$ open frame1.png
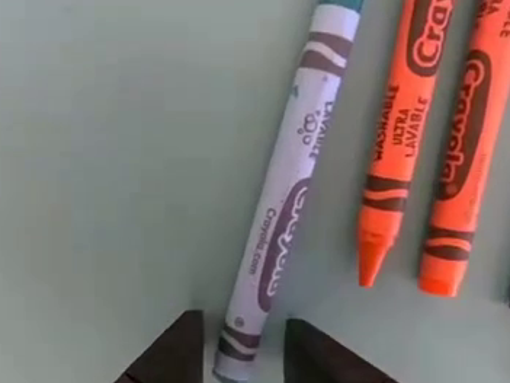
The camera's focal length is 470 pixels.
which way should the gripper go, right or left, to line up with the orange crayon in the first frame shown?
right
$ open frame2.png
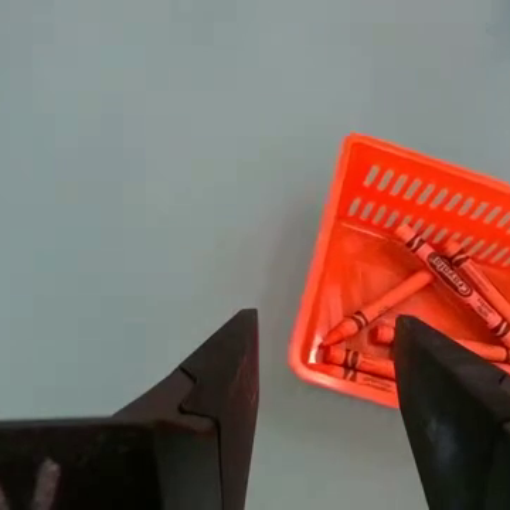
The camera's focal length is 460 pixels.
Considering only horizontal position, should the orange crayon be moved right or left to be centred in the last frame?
left
